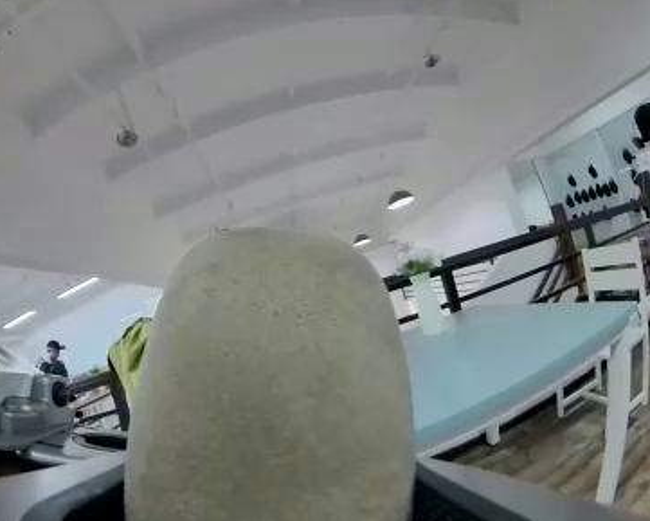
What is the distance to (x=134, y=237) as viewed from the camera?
3.556 m

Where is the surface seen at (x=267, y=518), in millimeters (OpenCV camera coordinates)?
(-14, 73, 54)

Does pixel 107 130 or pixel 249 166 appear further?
pixel 249 166

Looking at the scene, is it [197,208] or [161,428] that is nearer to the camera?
[161,428]

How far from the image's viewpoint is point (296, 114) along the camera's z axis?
3769mm

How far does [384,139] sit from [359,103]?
40.45 inches

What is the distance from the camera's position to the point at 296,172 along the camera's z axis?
16.163ft

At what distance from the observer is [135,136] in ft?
6.675

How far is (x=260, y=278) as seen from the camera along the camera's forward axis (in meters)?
0.087

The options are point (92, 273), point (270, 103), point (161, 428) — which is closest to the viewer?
point (161, 428)

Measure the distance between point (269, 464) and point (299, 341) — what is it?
0.038m

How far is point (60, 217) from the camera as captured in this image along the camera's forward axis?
2.137 meters

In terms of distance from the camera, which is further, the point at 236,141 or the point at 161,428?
the point at 236,141

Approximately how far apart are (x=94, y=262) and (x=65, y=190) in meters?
0.938

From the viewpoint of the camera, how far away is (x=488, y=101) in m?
3.619

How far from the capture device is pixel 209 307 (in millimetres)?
78

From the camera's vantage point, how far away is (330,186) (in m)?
5.610

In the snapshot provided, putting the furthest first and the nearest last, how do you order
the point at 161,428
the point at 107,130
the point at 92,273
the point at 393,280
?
the point at 92,273
the point at 107,130
the point at 393,280
the point at 161,428

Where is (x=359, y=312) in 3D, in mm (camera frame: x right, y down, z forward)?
(12, 18, 93)

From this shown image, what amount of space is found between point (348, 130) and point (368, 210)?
2578mm

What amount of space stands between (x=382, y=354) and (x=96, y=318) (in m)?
6.368

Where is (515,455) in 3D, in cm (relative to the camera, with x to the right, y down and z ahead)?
(101.8, 90.5, 103.5)

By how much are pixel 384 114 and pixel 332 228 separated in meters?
3.303
